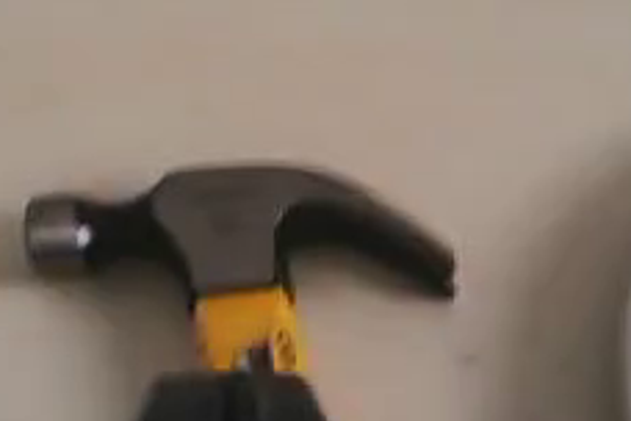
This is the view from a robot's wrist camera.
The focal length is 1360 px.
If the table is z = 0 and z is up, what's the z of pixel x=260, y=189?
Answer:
2.3 cm
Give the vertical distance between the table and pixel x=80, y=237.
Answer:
1.8 cm
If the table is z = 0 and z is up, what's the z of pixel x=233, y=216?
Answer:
2.3 cm
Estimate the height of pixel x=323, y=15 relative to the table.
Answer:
0.0 cm
